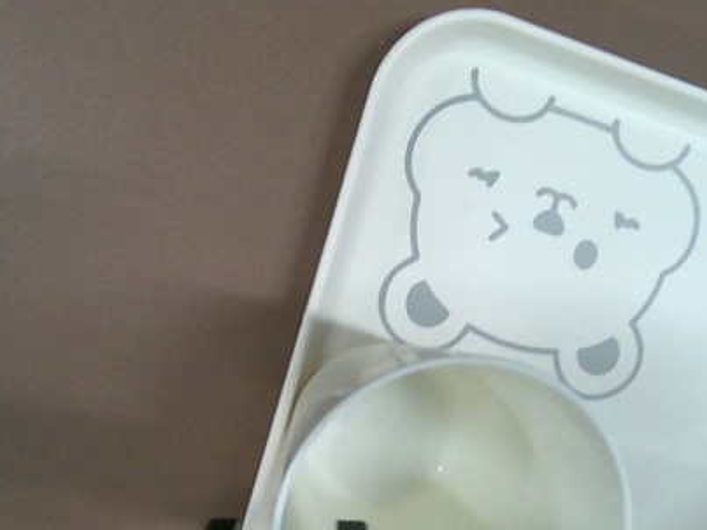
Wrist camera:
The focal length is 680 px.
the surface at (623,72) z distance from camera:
22 cm
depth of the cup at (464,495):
20 cm
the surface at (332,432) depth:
21 cm
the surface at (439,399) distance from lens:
22 cm
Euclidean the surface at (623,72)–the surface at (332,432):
15 cm
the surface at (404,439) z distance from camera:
22 cm
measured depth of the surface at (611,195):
23 cm
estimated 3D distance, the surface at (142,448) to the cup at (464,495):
10 cm
